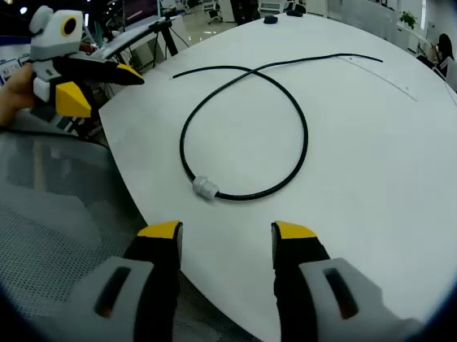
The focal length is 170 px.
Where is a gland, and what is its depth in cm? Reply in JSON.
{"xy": [206, 188], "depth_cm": 19.6}
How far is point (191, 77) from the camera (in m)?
0.393
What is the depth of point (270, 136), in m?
0.242
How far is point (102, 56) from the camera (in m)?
0.354
